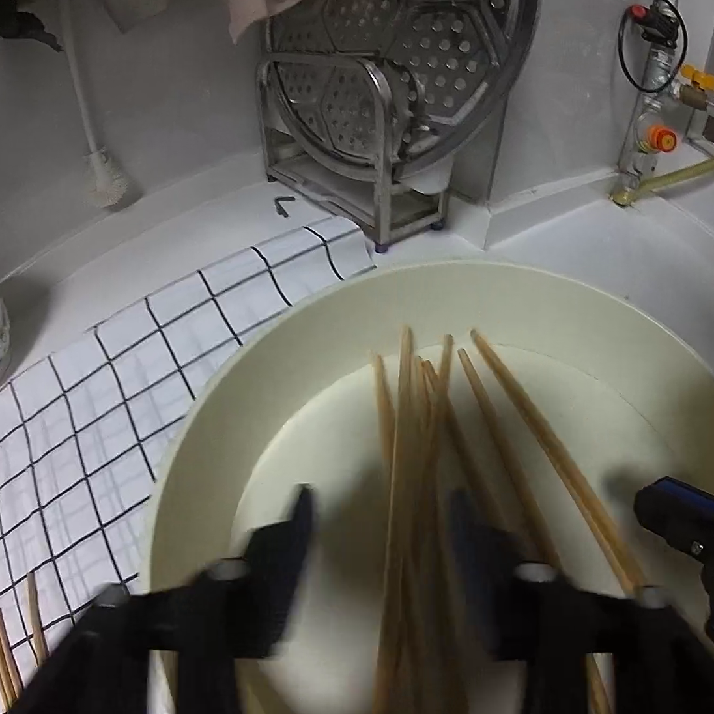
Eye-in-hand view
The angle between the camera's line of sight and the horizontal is 50 deg.
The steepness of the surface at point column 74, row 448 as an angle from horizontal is 0 deg.
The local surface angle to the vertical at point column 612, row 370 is 11 deg.
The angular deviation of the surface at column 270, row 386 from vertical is 8 deg.
